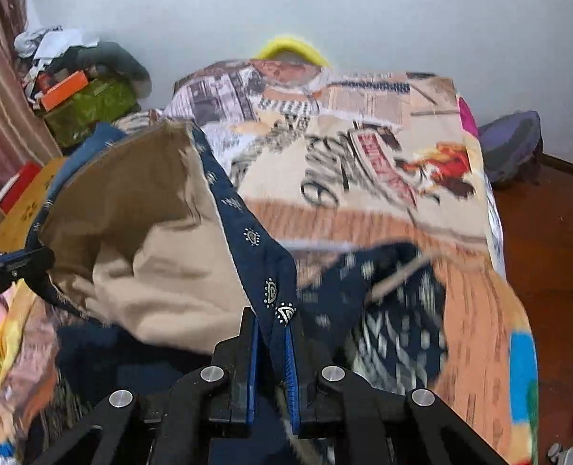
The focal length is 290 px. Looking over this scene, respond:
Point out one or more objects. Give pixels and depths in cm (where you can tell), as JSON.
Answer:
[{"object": "bed", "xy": [440, 226], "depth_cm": 35.0}, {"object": "garment", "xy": [162, 235]}]

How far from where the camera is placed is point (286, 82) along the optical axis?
67.1 centimetres

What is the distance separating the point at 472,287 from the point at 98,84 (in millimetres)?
1800

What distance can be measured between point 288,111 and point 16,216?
0.929 m

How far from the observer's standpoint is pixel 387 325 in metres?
0.226

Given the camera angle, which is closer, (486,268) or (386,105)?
(486,268)

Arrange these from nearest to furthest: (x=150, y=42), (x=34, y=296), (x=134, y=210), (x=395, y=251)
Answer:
1. (x=134, y=210)
2. (x=395, y=251)
3. (x=34, y=296)
4. (x=150, y=42)

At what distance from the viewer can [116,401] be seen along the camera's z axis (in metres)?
0.060

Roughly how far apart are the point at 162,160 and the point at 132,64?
1.642m

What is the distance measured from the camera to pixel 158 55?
1334 mm

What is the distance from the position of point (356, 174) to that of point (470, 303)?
0.874 feet

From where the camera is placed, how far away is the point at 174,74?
1.432 m

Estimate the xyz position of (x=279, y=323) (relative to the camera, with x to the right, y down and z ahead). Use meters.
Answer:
(-0.002, 0.035, 0.107)

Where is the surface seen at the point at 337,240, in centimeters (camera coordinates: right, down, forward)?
(5.7, 0.9, 32.3)

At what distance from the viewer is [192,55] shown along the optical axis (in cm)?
132.4

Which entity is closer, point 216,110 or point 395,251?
point 395,251

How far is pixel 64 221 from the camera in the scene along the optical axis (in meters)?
0.183

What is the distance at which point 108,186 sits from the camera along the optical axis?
0.644 feet
